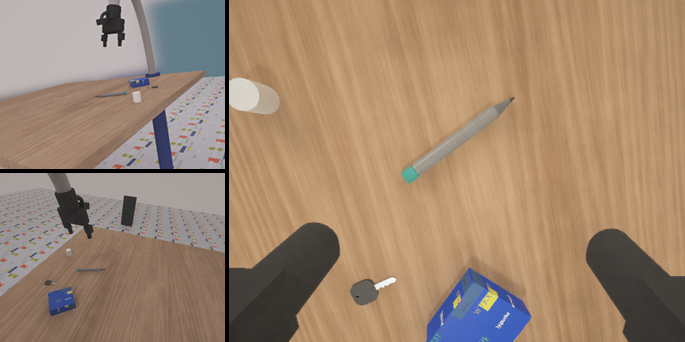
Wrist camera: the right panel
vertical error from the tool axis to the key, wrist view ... down by 6 in
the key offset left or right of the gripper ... left by 4 in
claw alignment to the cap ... left by 7 in, up by 2 in
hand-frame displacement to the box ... right by 0 in, down by 7 in, forward by 6 in
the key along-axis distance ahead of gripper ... 6 in
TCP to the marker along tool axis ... 8 in
